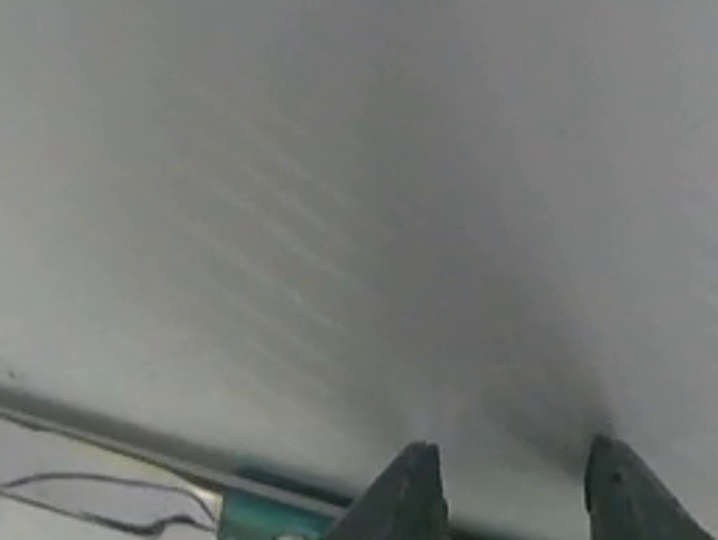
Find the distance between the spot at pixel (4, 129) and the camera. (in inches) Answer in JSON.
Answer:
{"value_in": 5.6}
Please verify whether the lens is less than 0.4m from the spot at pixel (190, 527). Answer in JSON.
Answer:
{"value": true}
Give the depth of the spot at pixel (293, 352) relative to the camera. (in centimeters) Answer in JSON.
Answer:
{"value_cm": 15.0}
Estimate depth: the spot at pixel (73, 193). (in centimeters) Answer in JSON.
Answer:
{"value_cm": 14.5}
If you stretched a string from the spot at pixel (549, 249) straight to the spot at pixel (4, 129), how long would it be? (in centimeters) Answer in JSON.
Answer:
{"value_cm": 6.9}
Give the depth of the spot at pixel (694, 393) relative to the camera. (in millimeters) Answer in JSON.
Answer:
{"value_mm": 138}
